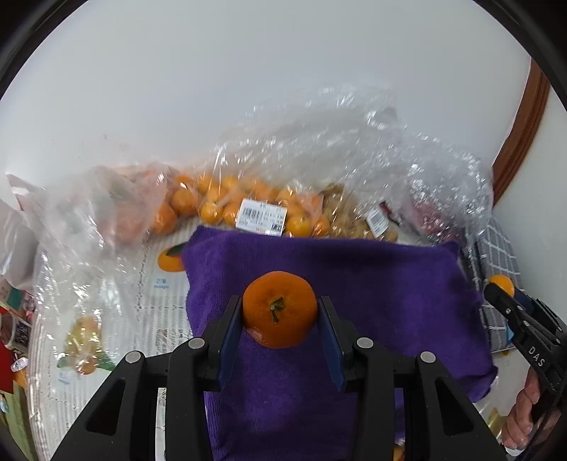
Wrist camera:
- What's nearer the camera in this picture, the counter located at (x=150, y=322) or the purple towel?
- The counter.
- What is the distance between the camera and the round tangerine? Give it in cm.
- 10.2 cm.
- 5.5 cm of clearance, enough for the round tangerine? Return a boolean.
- True
